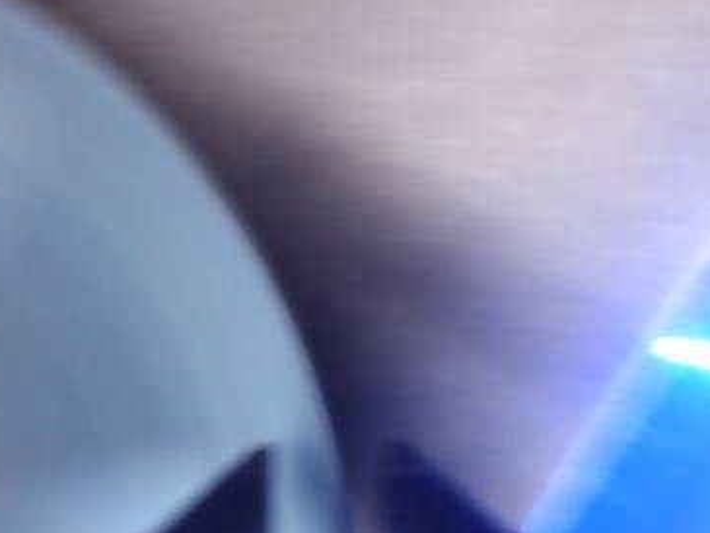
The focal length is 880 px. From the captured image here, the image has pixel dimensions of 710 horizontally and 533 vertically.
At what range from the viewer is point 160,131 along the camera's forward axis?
147 millimetres

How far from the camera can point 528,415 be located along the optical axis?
154 mm

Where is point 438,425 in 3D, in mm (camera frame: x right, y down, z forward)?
(15, 28, 154)

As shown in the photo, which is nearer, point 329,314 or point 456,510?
point 456,510

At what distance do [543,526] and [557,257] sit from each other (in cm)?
4.7

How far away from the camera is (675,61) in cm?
15.2

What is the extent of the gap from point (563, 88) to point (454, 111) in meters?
0.02

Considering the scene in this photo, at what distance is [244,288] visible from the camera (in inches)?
5.85

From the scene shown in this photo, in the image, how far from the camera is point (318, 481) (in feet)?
0.49

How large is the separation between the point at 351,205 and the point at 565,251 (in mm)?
38

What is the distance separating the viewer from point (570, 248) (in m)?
0.15

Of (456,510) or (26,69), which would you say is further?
(26,69)

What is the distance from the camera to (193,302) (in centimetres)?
14.9

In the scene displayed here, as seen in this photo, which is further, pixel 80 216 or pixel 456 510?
pixel 80 216

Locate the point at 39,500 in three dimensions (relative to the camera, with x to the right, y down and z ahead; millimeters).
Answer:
(-55, 41, 153)

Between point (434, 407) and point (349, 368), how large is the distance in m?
0.02

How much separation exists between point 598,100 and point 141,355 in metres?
0.09

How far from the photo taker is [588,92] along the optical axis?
153 millimetres

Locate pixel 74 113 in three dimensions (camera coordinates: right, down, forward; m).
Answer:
(-0.047, -0.025, 0.147)

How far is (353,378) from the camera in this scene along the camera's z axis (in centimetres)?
15.3

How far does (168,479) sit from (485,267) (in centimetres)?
6.6
